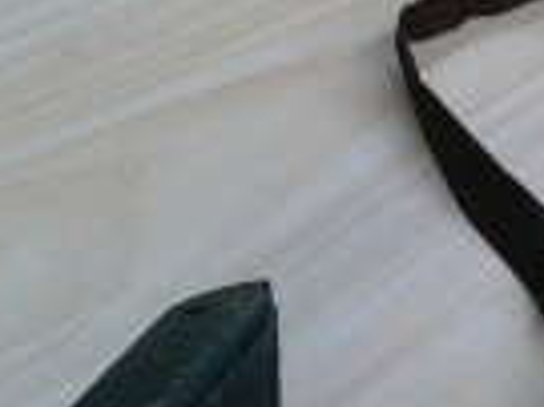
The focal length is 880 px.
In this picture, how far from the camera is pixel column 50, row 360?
6.5 in
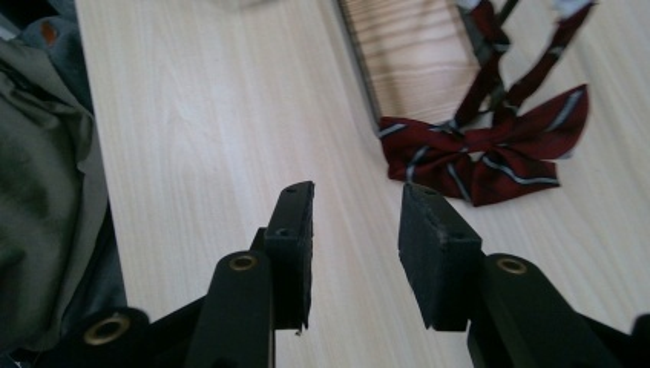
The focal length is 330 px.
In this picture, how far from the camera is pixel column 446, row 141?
8.9 in
